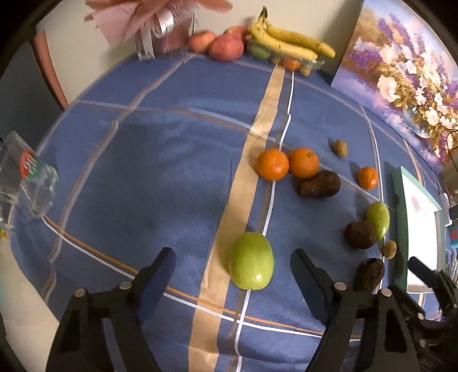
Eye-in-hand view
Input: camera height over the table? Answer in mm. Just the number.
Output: 167
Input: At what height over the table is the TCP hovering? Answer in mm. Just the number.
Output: 34
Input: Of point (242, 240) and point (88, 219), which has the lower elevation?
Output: point (88, 219)
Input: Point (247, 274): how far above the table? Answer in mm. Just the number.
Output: 29
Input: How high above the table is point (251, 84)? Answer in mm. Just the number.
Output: 0
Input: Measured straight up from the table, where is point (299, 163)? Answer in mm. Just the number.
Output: 21
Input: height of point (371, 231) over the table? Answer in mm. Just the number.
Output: 25
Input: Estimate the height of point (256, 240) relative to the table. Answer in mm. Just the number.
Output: 27
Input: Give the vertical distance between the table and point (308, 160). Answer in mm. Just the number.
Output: 26
